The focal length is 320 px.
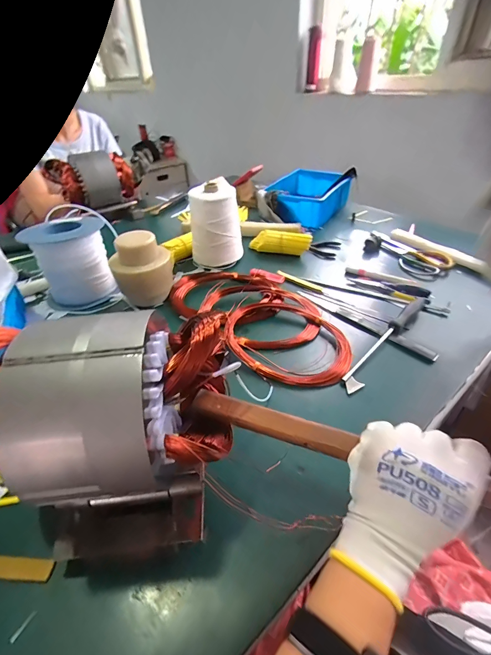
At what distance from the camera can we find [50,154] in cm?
115.6

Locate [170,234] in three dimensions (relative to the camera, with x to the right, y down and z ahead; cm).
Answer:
(-27.0, -33.8, 114.3)

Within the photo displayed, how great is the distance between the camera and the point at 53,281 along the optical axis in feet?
2.03

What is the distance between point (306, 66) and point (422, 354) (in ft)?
5.60

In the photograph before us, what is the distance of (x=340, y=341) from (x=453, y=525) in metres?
0.31

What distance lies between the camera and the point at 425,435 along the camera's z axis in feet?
0.86

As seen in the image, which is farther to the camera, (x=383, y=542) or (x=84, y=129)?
(x=84, y=129)

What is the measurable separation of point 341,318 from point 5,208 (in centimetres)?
157.7

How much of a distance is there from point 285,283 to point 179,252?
0.27 metres

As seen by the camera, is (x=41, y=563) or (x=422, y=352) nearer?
(x=41, y=563)

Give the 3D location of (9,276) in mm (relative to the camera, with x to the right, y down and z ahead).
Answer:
(-367, -80, 491)

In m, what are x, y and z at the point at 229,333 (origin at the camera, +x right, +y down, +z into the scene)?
(-0.026, 0.010, 0.511)

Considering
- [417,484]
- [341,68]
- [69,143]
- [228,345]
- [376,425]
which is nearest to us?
[417,484]

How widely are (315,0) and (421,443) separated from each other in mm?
2102

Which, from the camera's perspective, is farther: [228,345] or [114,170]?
[114,170]

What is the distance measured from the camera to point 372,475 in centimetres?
24.5

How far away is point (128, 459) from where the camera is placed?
0.24 m

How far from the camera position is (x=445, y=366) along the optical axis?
47.8cm

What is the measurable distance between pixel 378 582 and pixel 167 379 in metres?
0.21

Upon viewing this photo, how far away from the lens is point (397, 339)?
20.28 inches

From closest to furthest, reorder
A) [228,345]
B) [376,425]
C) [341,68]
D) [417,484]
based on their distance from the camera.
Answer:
[417,484] < [376,425] < [228,345] < [341,68]

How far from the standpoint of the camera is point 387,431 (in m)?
0.26

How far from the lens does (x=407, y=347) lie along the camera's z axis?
1.639ft
